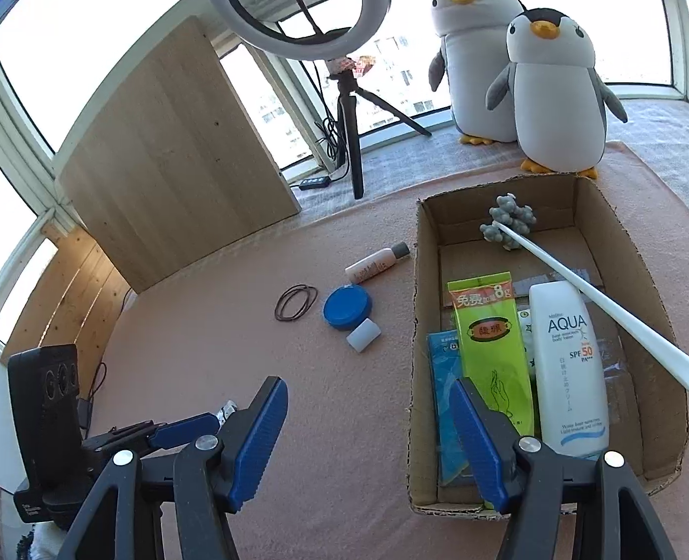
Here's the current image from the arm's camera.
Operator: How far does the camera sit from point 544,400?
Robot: approximately 0.143 m
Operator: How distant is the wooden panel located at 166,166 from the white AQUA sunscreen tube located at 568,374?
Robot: approximately 0.633 m
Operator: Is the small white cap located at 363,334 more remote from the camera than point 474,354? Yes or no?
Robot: yes
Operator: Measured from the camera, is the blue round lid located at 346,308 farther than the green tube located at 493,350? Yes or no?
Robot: yes
